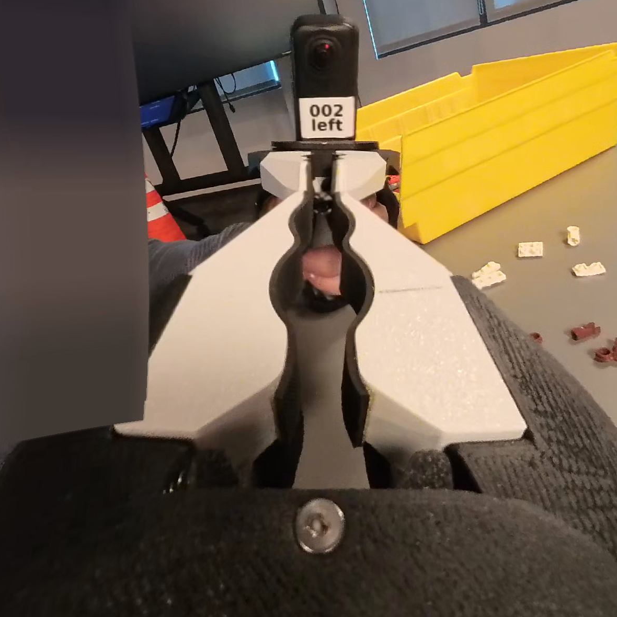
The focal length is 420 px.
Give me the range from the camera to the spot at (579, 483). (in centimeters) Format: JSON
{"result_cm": 6.2}
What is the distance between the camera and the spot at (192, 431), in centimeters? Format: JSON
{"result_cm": 7.0}
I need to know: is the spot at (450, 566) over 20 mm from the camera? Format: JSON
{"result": true}
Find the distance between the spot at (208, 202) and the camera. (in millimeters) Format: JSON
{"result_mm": 3569}
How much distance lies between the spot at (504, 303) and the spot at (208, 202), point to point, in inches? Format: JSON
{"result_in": 140.7}
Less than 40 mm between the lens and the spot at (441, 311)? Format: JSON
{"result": false}
